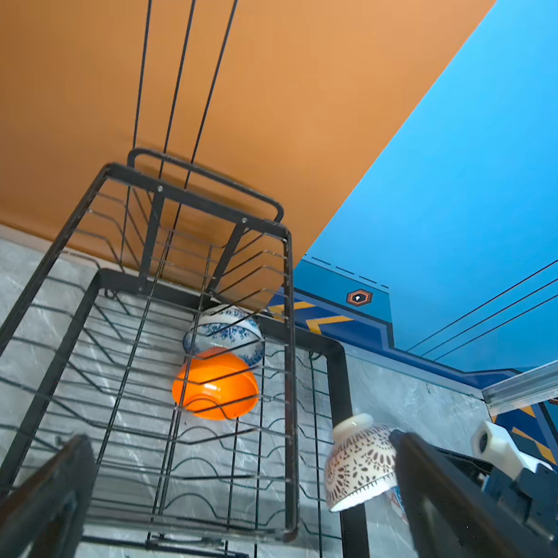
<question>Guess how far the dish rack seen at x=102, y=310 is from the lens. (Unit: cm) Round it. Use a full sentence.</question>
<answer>Measured from the camera, the dish rack seen at x=102, y=310 is 46 centimeters away.</answer>
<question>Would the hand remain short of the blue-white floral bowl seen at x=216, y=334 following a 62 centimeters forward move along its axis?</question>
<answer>No</answer>
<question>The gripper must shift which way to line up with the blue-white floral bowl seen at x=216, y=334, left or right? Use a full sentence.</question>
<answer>For alignment with the blue-white floral bowl seen at x=216, y=334, the direction of travel is left.</answer>
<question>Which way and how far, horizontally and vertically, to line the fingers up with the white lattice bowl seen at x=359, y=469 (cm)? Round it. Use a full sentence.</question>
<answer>Along its own axes, the gripper should go toward the white lattice bowl seen at x=359, y=469 by 11 centimeters right and 19 centimeters down.</answer>
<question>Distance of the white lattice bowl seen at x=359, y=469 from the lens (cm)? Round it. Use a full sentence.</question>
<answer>The range from the camera to the white lattice bowl seen at x=359, y=469 is 29 centimeters.</answer>
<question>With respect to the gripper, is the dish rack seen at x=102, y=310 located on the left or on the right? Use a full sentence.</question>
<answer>Relative to the gripper, the dish rack seen at x=102, y=310 is on the left.</answer>
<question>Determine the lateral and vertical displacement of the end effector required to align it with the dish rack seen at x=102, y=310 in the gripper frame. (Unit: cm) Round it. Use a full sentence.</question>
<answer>The sideways and vertical offset from the gripper's axis to the dish rack seen at x=102, y=310 is 21 centimeters left and 17 centimeters down.</answer>
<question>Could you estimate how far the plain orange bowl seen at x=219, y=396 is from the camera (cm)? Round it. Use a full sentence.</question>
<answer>In this image, the depth of the plain orange bowl seen at x=219, y=396 is roughly 40 centimeters.</answer>
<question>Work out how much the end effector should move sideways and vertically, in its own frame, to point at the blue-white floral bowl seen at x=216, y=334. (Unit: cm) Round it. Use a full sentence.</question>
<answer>The alignment correction needed for the blue-white floral bowl seen at x=216, y=334 in the gripper's own frame is 4 centimeters left and 18 centimeters down.</answer>
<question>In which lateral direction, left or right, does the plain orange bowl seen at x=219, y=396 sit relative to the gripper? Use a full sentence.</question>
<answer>Relative to the end effector, the plain orange bowl seen at x=219, y=396 falls on the left.</answer>
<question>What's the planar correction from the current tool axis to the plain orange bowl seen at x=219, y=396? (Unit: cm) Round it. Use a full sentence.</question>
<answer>The alignment correction needed for the plain orange bowl seen at x=219, y=396 in the gripper's own frame is 3 centimeters left and 23 centimeters down.</answer>
